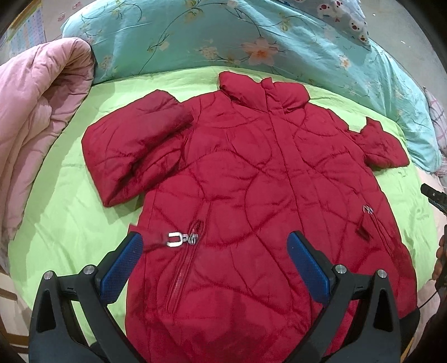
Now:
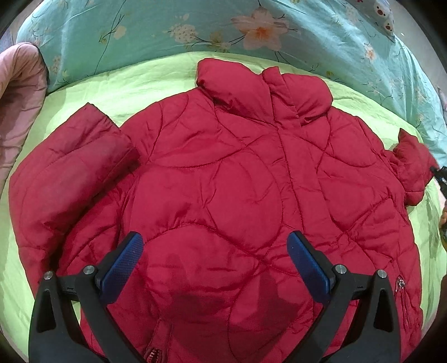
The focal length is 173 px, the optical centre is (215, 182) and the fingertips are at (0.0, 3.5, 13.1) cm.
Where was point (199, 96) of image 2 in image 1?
[222, 94]
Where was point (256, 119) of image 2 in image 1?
[256, 108]
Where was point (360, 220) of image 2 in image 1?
[323, 161]
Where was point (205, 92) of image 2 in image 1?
[225, 92]
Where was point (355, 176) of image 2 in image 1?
[320, 140]
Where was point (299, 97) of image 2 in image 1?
[284, 96]
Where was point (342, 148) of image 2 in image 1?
[313, 125]
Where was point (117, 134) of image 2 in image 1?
[182, 106]
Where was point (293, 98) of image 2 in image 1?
[279, 96]
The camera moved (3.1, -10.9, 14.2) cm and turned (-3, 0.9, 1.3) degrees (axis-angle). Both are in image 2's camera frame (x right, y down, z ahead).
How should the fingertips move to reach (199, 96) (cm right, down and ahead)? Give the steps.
In image 1: (222, 94)
Lens distortion: too large to triangulate
Depth by eye ≈ 24.1 cm
Right of the camera ≈ -2.3 cm
Down from the camera ≈ -13.2 cm
From the fingertips = (right, down, depth) - fingertips = (-2.3, -13.2, 24.1) - (0.0, 3.5, 13.1) = (-2.3, -16.7, 11.0) cm
Would closing now pinch that exact spot? no
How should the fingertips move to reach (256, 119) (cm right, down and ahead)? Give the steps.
In image 1: (256, 108)
Lens distortion: too large to triangulate
Depth by eye ≈ 23.7 cm
Right of the camera ≈ 6.0 cm
Down from the camera ≈ -9.3 cm
From the fingertips = (right, down, depth) - fingertips = (6.0, -9.3, 23.7) - (0.0, 3.5, 13.1) = (6.0, -12.8, 10.6) cm
Would closing now pinch that exact spot? no
